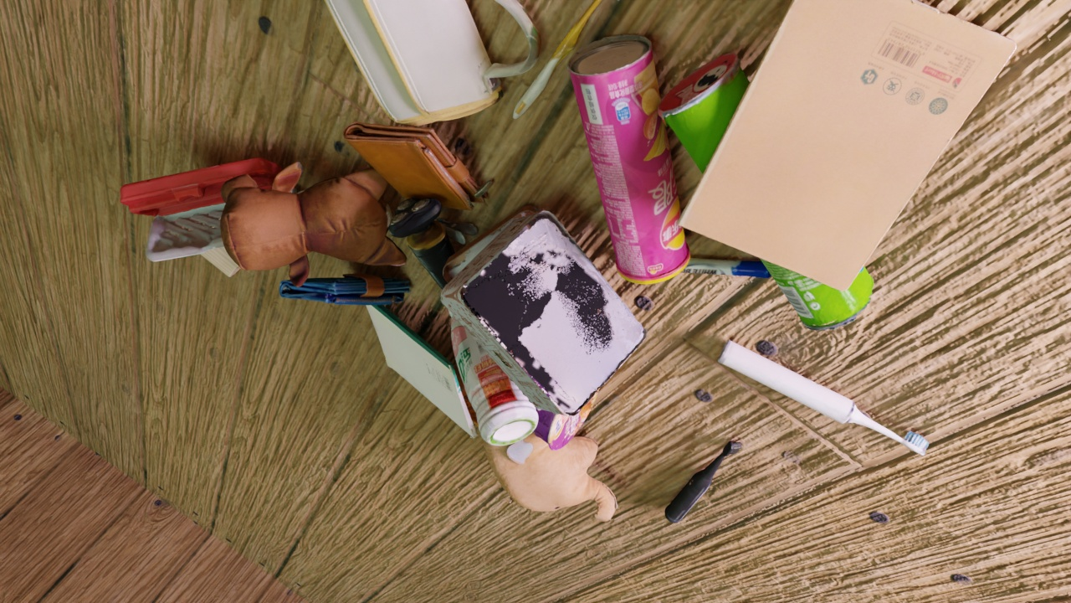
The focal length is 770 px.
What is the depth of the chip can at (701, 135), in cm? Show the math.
Edges: (692, 71), (846, 324)
True size across the line of sight ≈ 24.2 cm
Apparent size = √((846 − 692)² + (324 − 71)²) = 296 px
Distance = focal length × true size / apparent size = 770 × 24.2 / 296 = 63.0 cm
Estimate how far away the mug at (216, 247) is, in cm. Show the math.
Edges: (199, 219), (228, 277)
True size across the line of sight ≈ 9.0 cm
Apparent size = √((228 − 199)² + (277 − 219)²) = 65 px
Distance = focal length × true size / apparent size = 770 × 9.0 / 65 = 106.6 cm
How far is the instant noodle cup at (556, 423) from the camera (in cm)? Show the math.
Edges: (508, 453), (594, 397)
True size across the line of sight ≈ 12.6 cm
Apparent size = √((594 − 508)² + (453 − 397)²) = 103 px
Distance = focal length × true size / apparent size = 770 × 12.6 / 103 = 94.2 cm
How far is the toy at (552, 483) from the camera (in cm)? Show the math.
Edges: (487, 446), (613, 515)
True size across the line of sight ≈ 19.6 cm
Apparent size = √((613 − 487)² + (515 − 446)²) = 144 px
Distance = focal length × true size / apparent size = 770 × 19.6 / 144 = 104.8 cm
